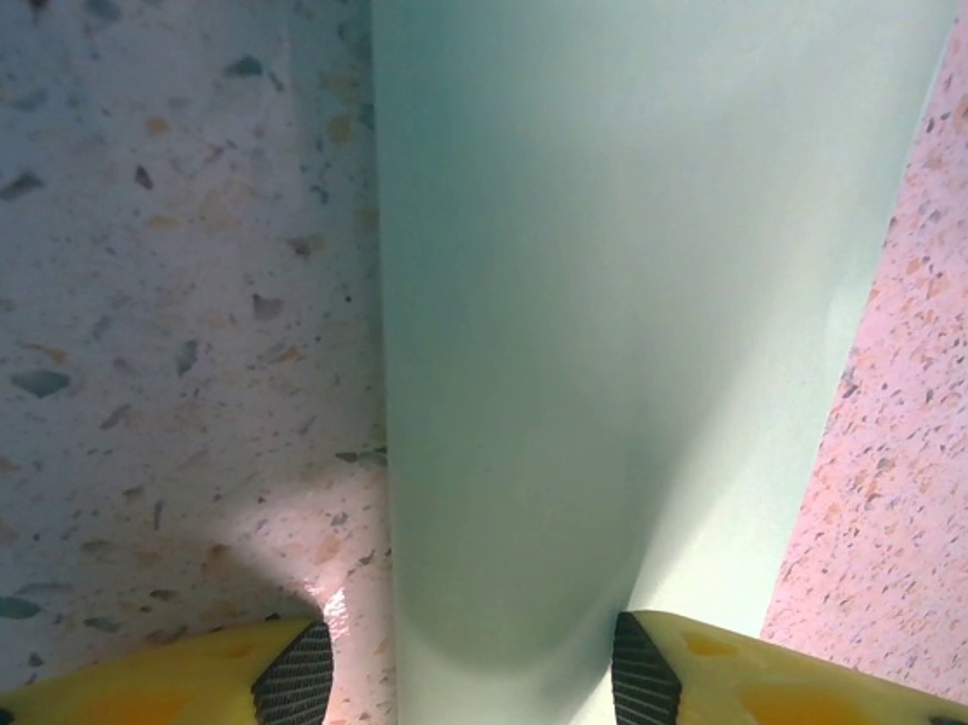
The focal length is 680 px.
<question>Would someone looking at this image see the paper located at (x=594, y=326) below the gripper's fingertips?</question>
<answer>no</answer>
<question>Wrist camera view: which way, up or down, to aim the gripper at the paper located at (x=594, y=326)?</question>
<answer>up</answer>
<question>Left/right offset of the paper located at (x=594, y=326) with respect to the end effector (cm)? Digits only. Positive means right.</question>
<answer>+1.6</answer>
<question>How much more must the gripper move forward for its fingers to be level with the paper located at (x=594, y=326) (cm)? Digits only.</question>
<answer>1.2</answer>
